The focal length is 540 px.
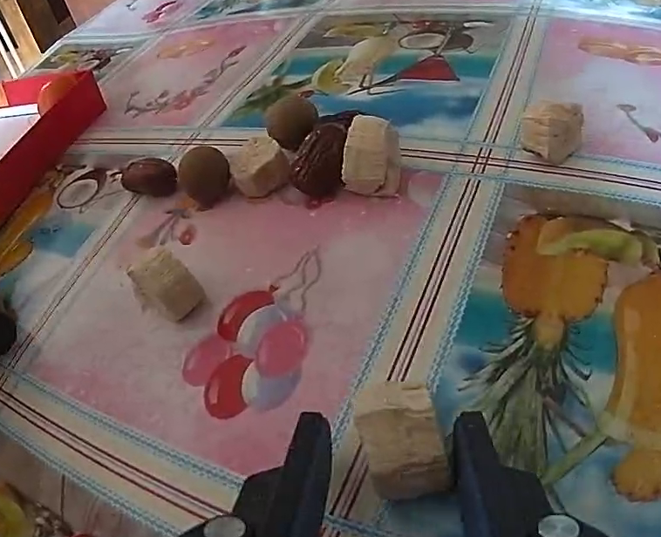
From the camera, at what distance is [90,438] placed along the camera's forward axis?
15.1 centimetres

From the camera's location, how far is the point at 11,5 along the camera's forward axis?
1686 millimetres

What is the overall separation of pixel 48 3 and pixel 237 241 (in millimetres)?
2277

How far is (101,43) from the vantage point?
0.427 meters

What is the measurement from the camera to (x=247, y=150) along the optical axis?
0.696 ft

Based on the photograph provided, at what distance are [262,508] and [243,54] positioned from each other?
0.968 feet

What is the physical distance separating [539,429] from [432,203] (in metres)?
0.091

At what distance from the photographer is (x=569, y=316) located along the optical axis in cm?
14.0

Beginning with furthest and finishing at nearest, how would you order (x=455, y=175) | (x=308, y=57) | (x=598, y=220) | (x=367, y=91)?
1. (x=308, y=57)
2. (x=367, y=91)
3. (x=455, y=175)
4. (x=598, y=220)

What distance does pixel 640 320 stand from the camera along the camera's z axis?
0.133m

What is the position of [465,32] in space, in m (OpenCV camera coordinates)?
(0.072, -0.131, 0.271)

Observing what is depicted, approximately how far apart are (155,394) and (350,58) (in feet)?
0.672

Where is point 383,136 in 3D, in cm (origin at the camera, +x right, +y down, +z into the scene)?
(1.7, -4.5, 17.9)

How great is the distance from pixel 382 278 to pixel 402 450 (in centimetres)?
6.9

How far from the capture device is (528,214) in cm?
17.0

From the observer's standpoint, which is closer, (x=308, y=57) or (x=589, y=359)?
(x=589, y=359)

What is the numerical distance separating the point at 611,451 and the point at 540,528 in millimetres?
52

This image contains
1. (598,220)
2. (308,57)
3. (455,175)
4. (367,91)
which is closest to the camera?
(598,220)

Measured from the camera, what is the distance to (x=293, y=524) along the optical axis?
0.265 ft

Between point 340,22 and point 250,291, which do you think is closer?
point 250,291

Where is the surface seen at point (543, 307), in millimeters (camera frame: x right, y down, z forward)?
(61, 11, 145)

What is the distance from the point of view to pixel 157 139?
0.272 m
